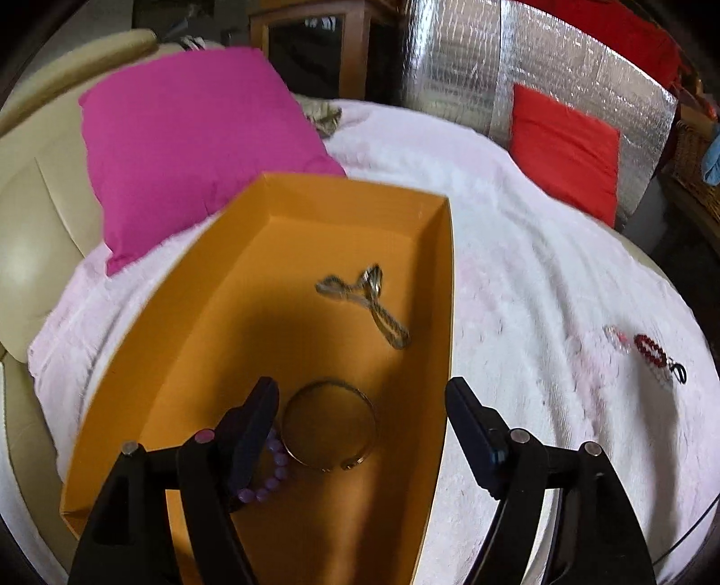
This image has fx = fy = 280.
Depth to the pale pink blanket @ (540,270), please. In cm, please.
28.3 centimetres
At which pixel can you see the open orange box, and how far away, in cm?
(252,288), 23.2 centimetres
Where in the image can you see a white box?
no white box visible
